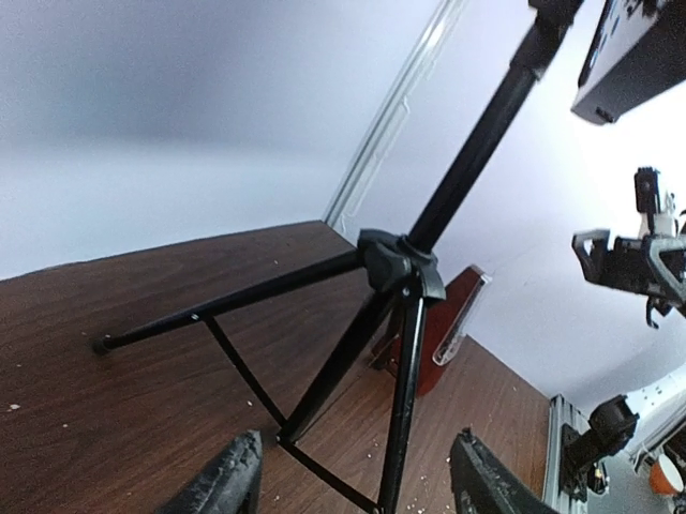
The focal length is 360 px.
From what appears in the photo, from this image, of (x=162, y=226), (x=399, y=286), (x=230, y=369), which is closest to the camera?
(x=399, y=286)

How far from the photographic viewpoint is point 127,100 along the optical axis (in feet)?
1.089

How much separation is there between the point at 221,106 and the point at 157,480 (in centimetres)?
46.7

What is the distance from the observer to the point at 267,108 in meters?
0.529

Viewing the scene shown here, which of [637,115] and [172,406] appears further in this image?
[637,115]

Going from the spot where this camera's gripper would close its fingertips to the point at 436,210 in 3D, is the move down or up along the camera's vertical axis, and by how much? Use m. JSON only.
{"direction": "up", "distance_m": 0.087}

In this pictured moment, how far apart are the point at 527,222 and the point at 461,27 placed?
1.572ft

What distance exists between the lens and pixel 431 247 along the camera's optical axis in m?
0.224

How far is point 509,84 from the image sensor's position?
0.583ft

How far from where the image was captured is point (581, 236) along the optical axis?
0.330 m

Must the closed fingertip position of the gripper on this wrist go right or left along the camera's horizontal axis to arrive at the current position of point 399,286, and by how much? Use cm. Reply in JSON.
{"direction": "right", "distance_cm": 2.6}

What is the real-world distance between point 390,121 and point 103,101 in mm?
642

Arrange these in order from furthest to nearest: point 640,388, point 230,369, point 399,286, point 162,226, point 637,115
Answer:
1. point 640,388
2. point 637,115
3. point 162,226
4. point 230,369
5. point 399,286

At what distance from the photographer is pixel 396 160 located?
836 mm

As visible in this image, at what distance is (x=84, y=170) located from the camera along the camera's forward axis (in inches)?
13.25

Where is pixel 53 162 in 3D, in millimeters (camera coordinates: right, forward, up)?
(-335, 294, 118)

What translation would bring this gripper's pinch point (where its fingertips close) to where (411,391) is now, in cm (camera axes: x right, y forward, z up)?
(3.5, 11.8, -2.4)

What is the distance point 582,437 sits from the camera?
0.520m

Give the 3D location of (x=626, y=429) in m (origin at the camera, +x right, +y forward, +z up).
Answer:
(0.451, 0.436, -0.268)

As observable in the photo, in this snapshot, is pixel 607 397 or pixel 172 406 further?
pixel 607 397

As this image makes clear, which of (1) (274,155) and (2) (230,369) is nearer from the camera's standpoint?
(2) (230,369)

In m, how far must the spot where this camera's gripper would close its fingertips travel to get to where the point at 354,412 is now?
0.364

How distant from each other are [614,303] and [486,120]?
0.689 metres

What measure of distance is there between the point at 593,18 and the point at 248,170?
0.794 meters

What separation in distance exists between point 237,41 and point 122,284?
0.358m

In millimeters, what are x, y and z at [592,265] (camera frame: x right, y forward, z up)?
(267, 342, 3)

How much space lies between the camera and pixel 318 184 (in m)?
0.799
